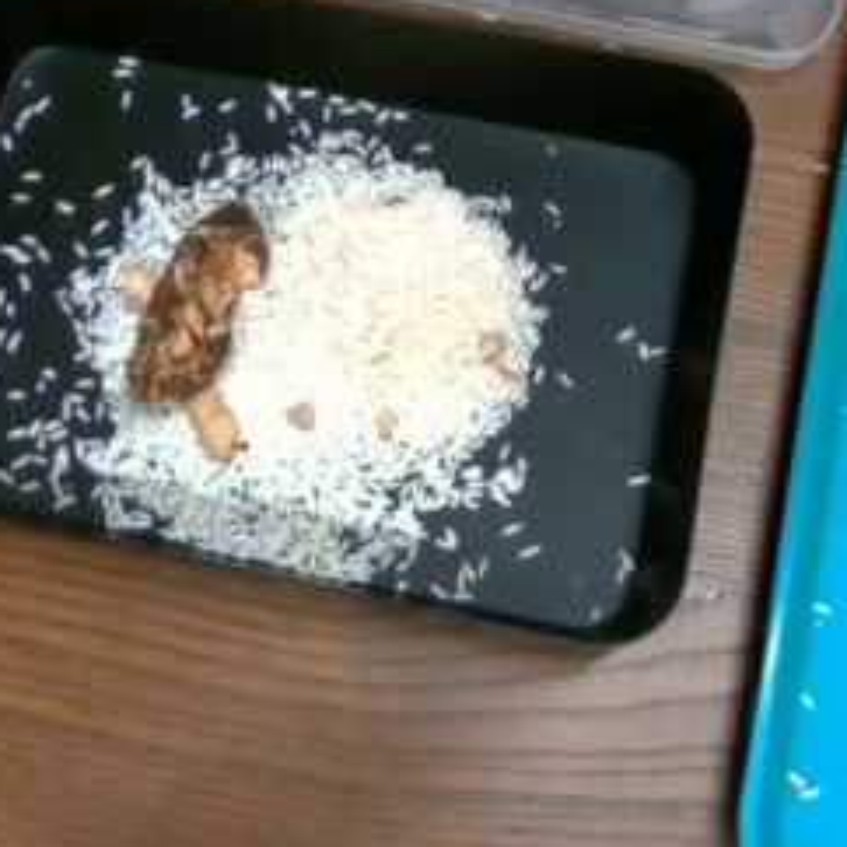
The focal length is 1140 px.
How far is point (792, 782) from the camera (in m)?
0.33
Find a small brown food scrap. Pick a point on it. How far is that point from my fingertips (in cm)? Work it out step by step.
Where the fingertips would meet: pixel (419, 823), depth ~ 9.5 cm
Small brown food scrap: pixel (222, 260), depth ~ 36.7 cm
Ahead = object depth - fingertip depth = 36.7 - 9.5 = 27.2 cm
Right of the fingertips ~ -6.6 cm
Down from the fingertips ~ -8.5 cm
Total distance = sqrt(ahead**2 + right**2 + down**2) = sqrt(27.2**2 + (-6.6)**2 + (-8.5)**2) = 29.3 cm
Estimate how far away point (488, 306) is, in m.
0.38
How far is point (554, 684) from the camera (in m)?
0.34
